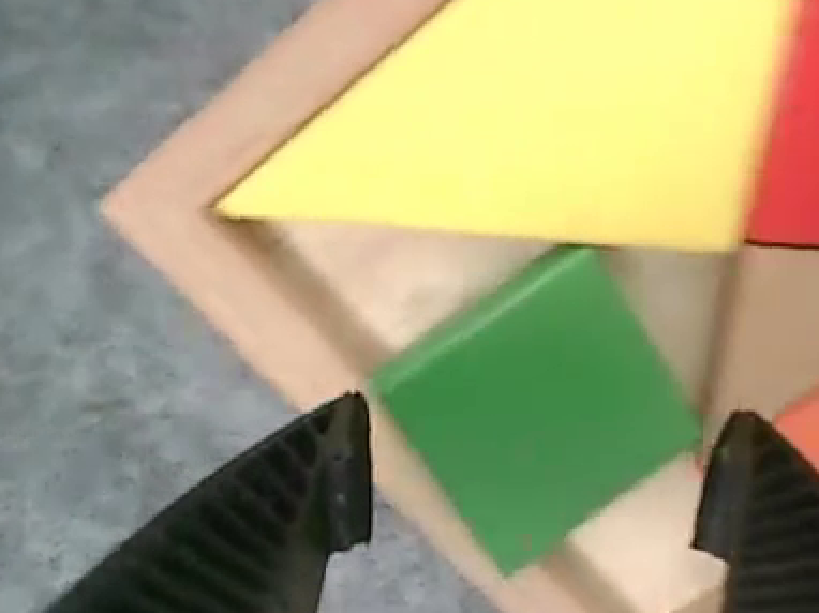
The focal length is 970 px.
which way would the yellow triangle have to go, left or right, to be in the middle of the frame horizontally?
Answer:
Left
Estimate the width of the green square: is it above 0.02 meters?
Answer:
Yes
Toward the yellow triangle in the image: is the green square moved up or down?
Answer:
Up
